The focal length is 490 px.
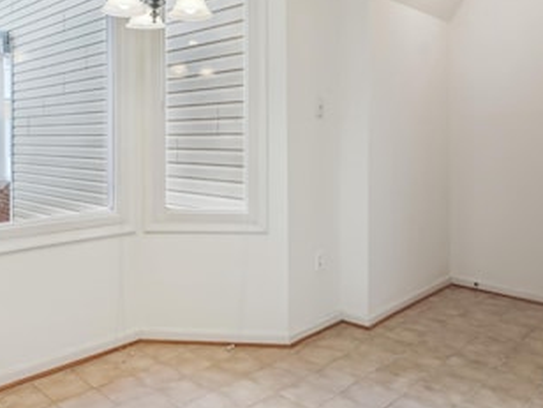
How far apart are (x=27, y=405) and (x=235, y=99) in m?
2.00

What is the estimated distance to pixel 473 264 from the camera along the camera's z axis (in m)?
4.52

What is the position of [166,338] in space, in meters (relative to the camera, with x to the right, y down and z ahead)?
(-0.67, 0.82, 3.09)

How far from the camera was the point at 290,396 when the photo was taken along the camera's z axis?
8.52 feet

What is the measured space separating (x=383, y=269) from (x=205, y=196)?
140 cm

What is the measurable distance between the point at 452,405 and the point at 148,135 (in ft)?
6.90

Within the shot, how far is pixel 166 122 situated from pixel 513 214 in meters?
2.90

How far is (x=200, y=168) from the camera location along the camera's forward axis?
3083 millimetres

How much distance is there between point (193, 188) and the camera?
3097 mm

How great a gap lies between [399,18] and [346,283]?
6.33ft

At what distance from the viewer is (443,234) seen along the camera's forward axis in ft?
14.7

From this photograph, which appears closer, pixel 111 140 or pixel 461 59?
pixel 111 140

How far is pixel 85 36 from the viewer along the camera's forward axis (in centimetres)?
268

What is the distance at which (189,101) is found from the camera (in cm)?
302

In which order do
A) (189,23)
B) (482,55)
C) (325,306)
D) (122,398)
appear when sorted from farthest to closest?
1. (482,55)
2. (325,306)
3. (189,23)
4. (122,398)

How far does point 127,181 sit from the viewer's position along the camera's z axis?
2879mm

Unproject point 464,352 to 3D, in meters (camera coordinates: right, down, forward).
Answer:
(1.10, 0.84, 3.26)

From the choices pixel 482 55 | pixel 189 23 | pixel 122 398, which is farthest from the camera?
pixel 482 55

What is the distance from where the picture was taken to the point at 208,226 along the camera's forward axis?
120 inches

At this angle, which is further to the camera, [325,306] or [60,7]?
[325,306]

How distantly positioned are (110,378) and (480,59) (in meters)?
3.65

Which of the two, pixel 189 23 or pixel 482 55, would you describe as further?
pixel 482 55

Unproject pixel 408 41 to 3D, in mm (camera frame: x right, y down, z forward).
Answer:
(996, -1226, 3720)
